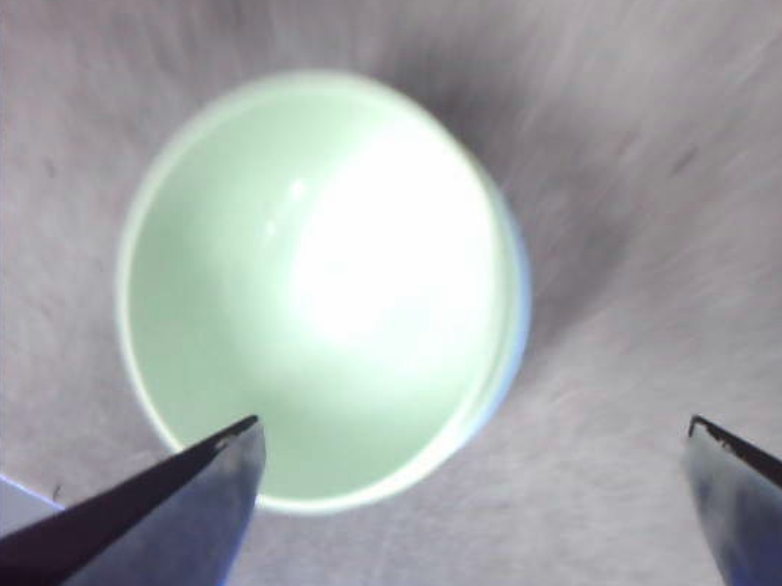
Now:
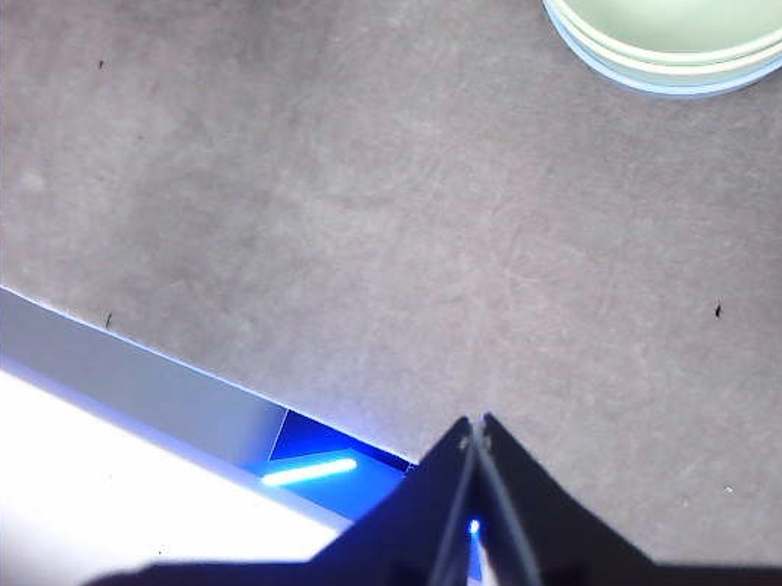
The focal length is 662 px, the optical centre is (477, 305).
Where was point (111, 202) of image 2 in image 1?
[61, 345]
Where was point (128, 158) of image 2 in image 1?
[84, 292]
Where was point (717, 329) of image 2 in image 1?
out of view
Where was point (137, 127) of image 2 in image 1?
[97, 254]
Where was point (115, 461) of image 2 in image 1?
out of view
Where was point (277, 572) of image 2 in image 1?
on the gripper
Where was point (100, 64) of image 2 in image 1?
[53, 169]
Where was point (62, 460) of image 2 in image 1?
out of view
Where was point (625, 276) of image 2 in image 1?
hidden
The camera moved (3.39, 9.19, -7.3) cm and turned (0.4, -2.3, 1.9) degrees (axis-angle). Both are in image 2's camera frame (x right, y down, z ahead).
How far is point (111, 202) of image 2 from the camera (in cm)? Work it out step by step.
Same point in image 1: (61, 345)
Lens distortion: small
Without the rotation = (61, 345) rotated by (-0.4, 2.3, -1.9) degrees = (99, 362)
Shift in y = 362 - 202 = 160 px
Pixels from centre = 362 - 305 = 57 px
Depth = (focal length * move down - pixels from centre * move ahead) / shift = (662 * 9.19 - 57 * (-7.3)) / 160 = (6083.78 - (-416.1)) / 160 = 6499.88 / 160 = 40.6 cm
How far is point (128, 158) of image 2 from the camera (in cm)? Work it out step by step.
Same point in image 1: (84, 292)
Lens distortion: small
Without the rotation = (84, 292) rotated by (-0.4, 2.3, -1.9) degrees = (119, 309)
Shift in y = 309 - 158 = 151 px
Pixels from centre = 309 - 305 = 4 px
Depth = (focal length * move down - pixels from centre * move ahead) / shift = (662 * 9.19 - 4 * (-7.3)) / 151 = (6083.78 - (-29.2)) / 151 = 6112.98 / 151 = 40.5 cm
